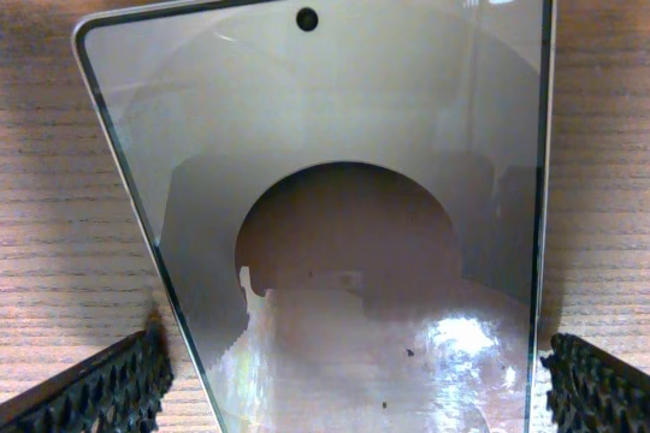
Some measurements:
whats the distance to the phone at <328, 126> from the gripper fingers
approx. 0.055 meters
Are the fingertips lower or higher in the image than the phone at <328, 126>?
lower
